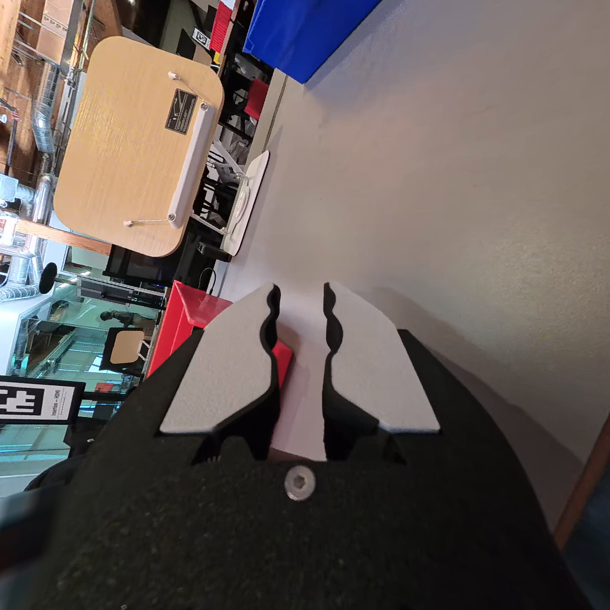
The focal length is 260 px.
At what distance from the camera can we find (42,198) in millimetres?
3944

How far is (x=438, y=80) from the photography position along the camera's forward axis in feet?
0.59

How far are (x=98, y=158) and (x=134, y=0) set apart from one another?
7745 mm

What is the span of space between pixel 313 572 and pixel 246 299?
0.289ft

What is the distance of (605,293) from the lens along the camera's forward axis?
9.0cm

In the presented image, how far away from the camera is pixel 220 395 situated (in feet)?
0.23

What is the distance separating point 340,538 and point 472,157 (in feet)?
0.60

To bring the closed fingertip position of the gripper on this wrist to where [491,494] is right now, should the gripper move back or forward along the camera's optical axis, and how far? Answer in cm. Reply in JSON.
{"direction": "back", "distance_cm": 9.2}

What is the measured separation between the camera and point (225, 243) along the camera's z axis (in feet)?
2.17

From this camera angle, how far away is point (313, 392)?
214mm

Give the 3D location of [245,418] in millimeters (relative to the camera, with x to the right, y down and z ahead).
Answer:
(-15, 29, 65)

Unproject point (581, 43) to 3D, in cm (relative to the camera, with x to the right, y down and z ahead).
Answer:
(12.3, -11.6, 11.4)

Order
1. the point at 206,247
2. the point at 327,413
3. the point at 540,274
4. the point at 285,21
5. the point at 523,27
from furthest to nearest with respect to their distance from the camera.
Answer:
the point at 206,247 → the point at 285,21 → the point at 523,27 → the point at 540,274 → the point at 327,413

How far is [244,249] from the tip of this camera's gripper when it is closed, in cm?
39.2

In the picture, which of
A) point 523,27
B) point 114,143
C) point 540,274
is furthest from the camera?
point 114,143

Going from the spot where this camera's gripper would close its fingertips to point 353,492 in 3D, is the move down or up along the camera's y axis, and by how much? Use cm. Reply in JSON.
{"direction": "down", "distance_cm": 4.5}

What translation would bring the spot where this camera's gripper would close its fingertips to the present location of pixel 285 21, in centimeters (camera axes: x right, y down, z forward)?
(-2.3, -35.0, 18.2)

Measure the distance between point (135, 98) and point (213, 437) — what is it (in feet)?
2.00

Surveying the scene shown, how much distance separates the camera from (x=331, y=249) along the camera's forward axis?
24.3 centimetres

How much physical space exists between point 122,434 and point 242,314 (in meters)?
0.05

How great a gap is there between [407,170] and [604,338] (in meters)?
0.15

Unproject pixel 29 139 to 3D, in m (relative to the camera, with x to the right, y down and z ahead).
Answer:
(-4.532, -2.724, 4.208)

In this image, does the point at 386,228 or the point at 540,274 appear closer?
the point at 540,274

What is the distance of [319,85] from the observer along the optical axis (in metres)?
0.38

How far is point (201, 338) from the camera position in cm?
8.9

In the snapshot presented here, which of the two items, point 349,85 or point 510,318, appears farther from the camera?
point 349,85
